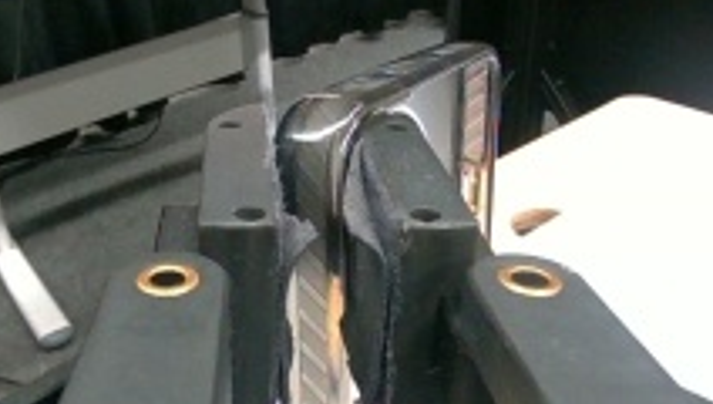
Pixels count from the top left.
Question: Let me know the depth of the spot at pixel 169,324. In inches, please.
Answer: 3 inches

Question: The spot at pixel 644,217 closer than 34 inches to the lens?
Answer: yes

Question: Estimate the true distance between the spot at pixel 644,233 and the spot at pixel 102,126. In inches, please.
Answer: 74 inches

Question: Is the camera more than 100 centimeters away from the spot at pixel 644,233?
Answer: no

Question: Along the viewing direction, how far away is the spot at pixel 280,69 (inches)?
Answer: 96 inches

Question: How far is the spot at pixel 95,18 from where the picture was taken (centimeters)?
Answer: 192 centimeters

